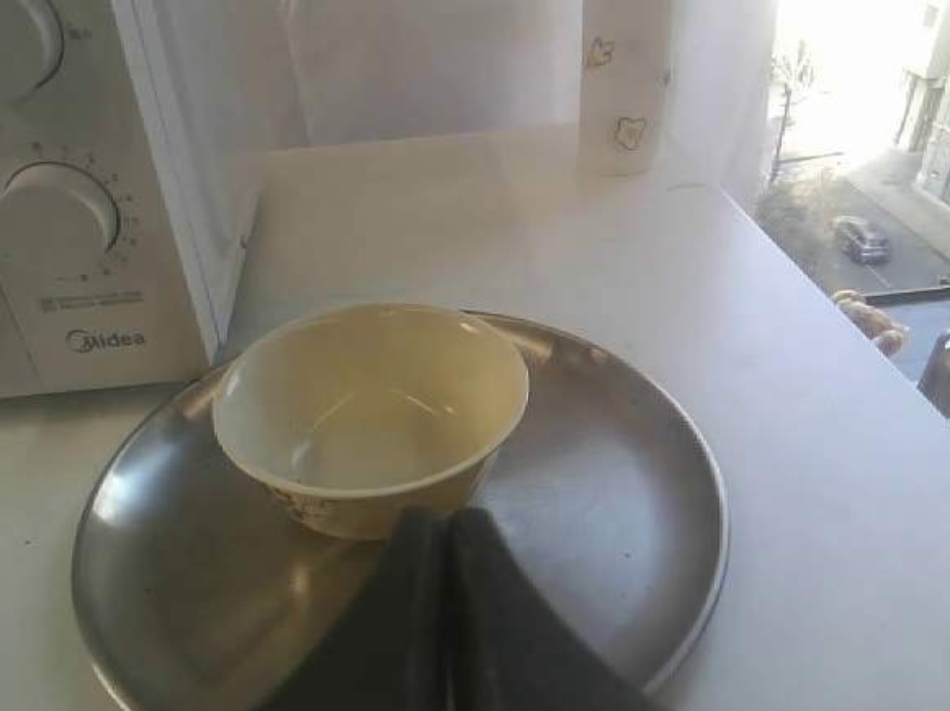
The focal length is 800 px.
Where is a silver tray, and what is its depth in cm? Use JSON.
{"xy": [205, 595], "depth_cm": 32.2}
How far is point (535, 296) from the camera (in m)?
0.520
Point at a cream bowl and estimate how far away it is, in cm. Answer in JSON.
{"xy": [368, 412], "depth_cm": 40.3}
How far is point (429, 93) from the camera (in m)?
0.856
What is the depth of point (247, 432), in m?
0.355
